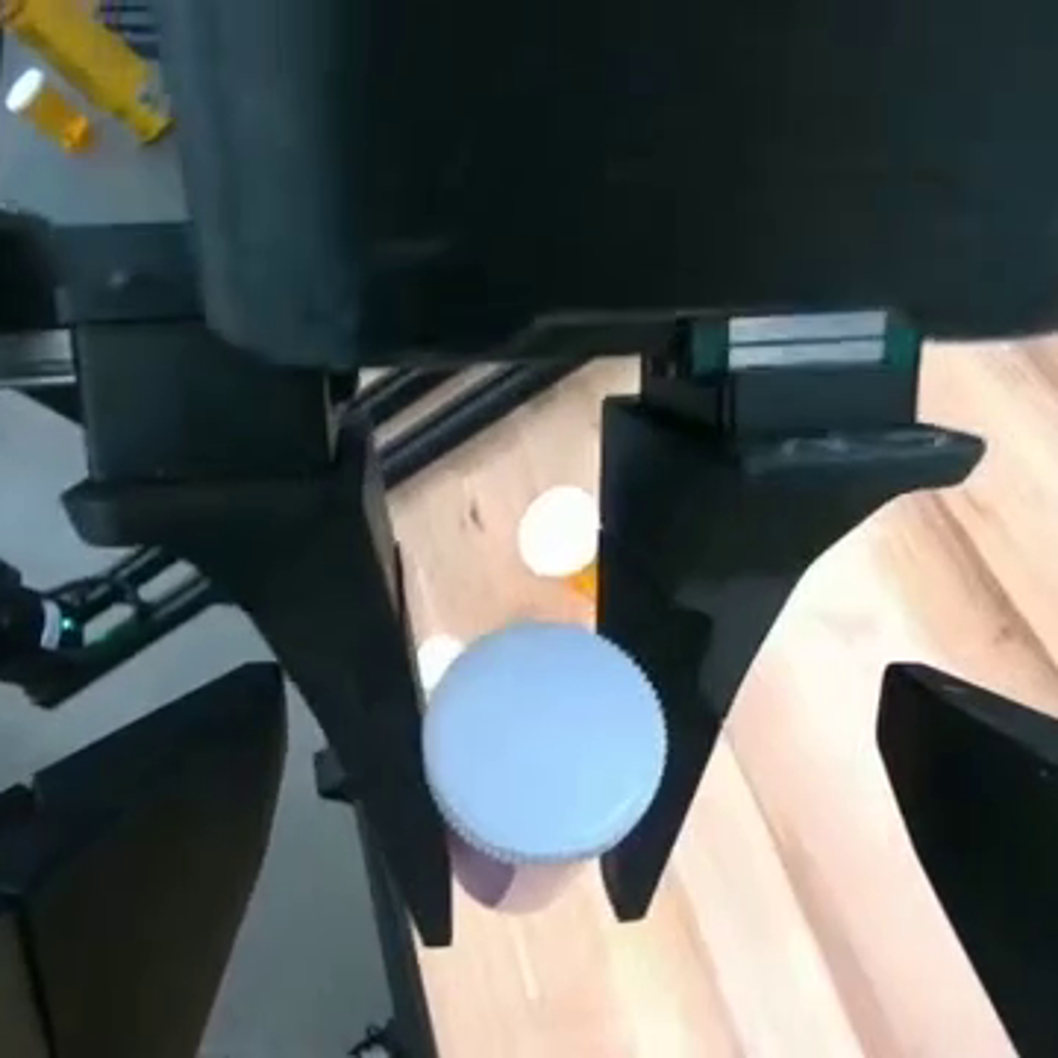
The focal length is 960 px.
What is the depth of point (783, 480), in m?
0.10
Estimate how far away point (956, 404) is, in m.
0.45
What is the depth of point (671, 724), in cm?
12.4
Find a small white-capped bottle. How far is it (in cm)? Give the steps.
Location: (542, 745)
Opposite edges: (421, 743), (668, 743)
Span in the image = 668 - 421 = 247 px
Real span ≈ 2.8 cm
Depth = focal length · real span / span in the image = 960 · 2.8 / 247 = 10.9 cm
